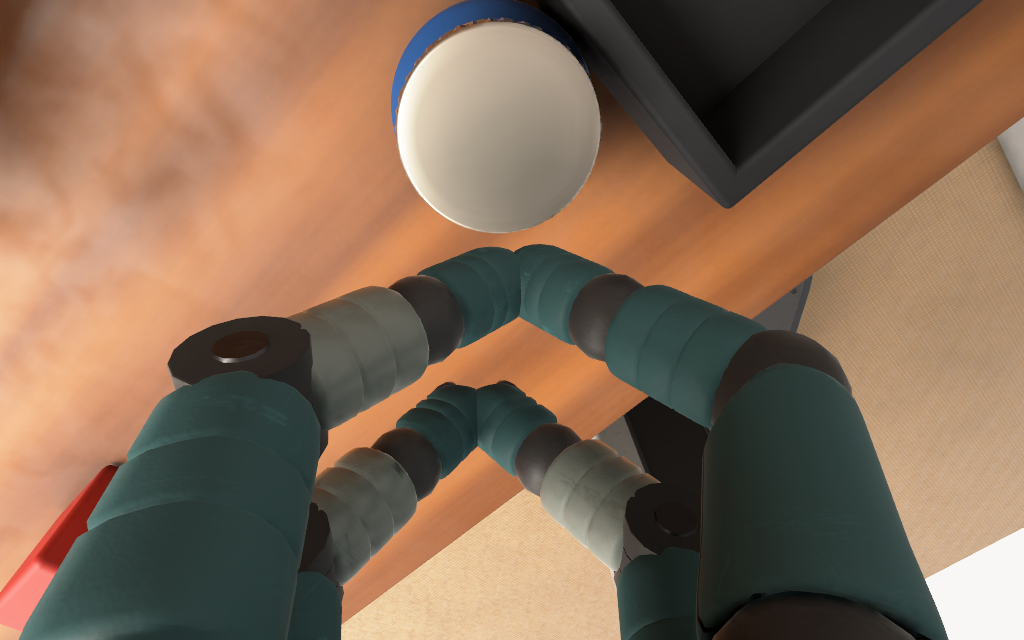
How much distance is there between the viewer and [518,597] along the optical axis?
1.515 metres

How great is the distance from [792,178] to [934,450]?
4.888ft

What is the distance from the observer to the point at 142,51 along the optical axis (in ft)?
0.606

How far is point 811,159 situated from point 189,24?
8.95 inches

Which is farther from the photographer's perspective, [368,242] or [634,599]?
[368,242]

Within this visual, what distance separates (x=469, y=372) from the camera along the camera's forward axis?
25.9cm

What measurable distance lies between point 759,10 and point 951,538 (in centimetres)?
188.4

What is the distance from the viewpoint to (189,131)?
198mm

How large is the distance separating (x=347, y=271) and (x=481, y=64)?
0.129 meters

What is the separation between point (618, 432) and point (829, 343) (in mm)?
651

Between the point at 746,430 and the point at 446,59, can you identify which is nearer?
the point at 746,430

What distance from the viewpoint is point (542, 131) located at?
0.129 meters

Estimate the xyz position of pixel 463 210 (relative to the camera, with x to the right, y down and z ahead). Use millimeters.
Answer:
(-12, -27, 137)

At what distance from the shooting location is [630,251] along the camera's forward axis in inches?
9.22

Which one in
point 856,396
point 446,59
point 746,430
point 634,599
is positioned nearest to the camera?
point 746,430

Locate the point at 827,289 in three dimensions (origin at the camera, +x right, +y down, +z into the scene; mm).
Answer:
(617, -60, 1099)

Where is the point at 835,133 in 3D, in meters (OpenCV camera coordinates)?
(0.124, -0.072, 0.216)

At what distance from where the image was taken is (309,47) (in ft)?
0.616

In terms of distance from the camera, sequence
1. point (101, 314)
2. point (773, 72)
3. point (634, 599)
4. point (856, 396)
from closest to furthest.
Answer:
point (634, 599), point (773, 72), point (101, 314), point (856, 396)

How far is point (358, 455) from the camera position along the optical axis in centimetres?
11.1

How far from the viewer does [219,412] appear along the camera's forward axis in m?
0.062

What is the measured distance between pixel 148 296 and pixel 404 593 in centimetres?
144.4
